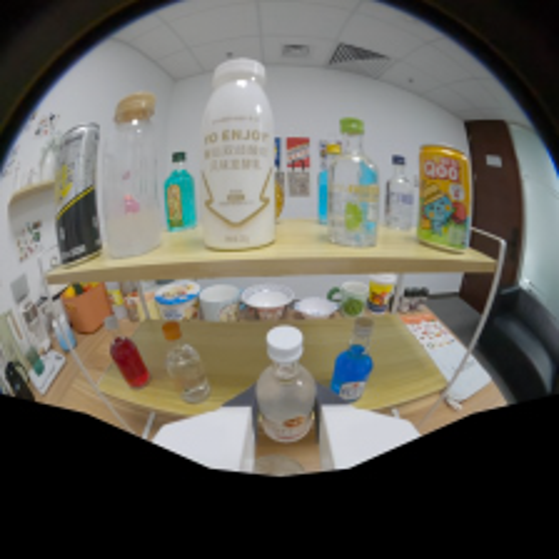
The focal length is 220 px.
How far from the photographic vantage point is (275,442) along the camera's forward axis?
0.290m

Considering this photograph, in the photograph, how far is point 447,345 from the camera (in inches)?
17.55

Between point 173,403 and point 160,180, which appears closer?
point 173,403

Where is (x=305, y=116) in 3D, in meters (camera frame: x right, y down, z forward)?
(0.232, -1.473, 1.516)

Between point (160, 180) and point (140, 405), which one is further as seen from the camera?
point (160, 180)

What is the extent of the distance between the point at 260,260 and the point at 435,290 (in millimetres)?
2876

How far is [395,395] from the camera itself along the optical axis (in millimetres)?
203

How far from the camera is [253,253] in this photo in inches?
5.19

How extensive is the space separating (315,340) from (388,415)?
0.228 m

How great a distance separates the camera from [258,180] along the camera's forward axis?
12.3 cm

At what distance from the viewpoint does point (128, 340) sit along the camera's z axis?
0.667 feet

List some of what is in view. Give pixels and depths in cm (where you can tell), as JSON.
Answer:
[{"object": "small teal bottle", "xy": [180, 193], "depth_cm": 22.0}, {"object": "small clear bottle", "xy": [400, 193]}, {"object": "red bottle", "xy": [128, 360], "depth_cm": 19.2}, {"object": "blue bottle", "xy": [353, 370], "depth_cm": 18.7}, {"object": "dark container", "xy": [78, 193]}, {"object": "amber cap", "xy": [173, 330], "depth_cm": 18.0}]

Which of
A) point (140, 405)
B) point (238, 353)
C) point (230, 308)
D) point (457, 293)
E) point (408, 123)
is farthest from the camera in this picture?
point (457, 293)

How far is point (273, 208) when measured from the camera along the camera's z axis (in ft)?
0.463

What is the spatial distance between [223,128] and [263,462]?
0.286m

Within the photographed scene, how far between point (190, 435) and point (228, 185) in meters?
0.129

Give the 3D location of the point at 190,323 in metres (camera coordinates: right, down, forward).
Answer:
(-0.157, 0.075, 0.360)

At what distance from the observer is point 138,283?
33.7cm
